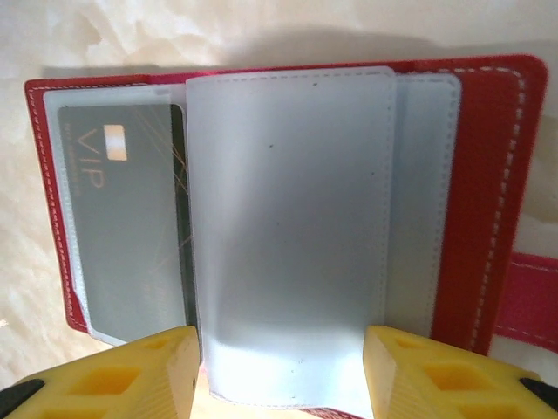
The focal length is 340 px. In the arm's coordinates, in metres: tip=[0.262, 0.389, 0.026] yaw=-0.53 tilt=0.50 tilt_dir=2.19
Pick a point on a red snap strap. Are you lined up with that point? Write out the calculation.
Red snap strap: at (532, 297)
Where the gripper would land: (281, 343)
Error right in the picture ≈ 0.056 m
Error up in the picture ≈ 0.019 m
Picture right, in the arm's axes = (cos(yaw), sin(yaw)) = (cos(-0.53), sin(-0.53)) = (0.863, -0.506)
Picture up, in the arm's axes = (-sin(yaw), cos(yaw)) = (0.506, 0.863)
Move = error right * picture right + error up * picture up = 0.056 * (0.863, -0.506) + 0.019 * (0.506, 0.863) = (0.058, -0.012) m
Goal = tip + move = (0.262, 0.389) + (0.058, -0.012) = (0.320, 0.377) m
Length of the move = sqrt(0.058^2 + (-0.012)^2) = 0.059 m
Lined up (within 0.02 m)? 0.059 >= 0.02, so no
